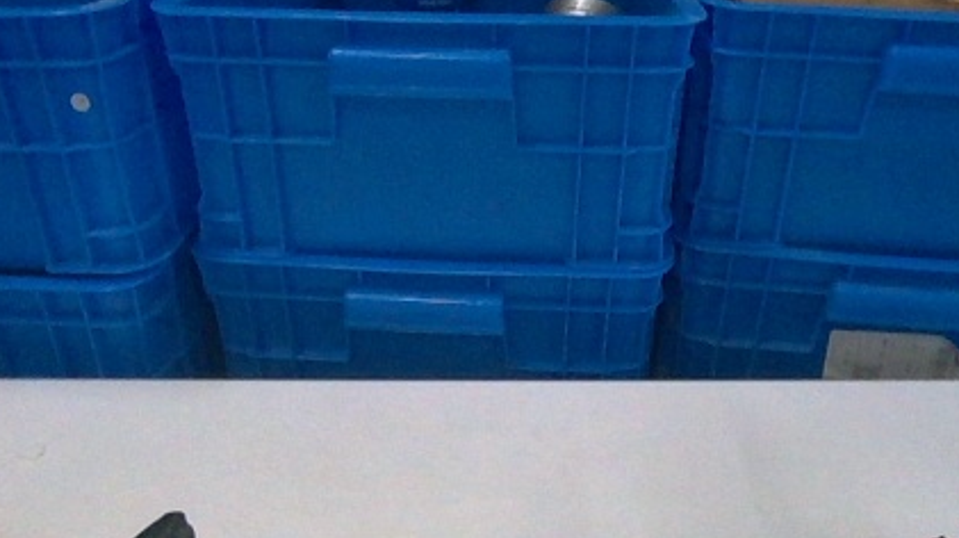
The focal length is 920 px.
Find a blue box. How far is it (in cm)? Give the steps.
Location: (493, 133)
Opposite edges: (182, 84), (678, 90)
Apparent span = √((678 - 182)² + (90 - 84)²) = 496 px
Real span ≈ 29.1 cm
Distance = focal length · real span / apparent span = 920 · 29.1 / 496 = 54.0 cm
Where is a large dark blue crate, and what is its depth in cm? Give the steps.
Location: (898, 133)
Opposite edges: (902, 253), (945, 11)
Apparent span = √((945 - 902)² + (253 - 11)²) = 246 px
Real span ≈ 15.7 cm
Distance = focal length · real span / apparent span = 920 · 15.7 / 246 = 58.7 cm
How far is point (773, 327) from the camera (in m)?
0.65
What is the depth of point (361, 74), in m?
0.52
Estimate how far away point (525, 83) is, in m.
0.53
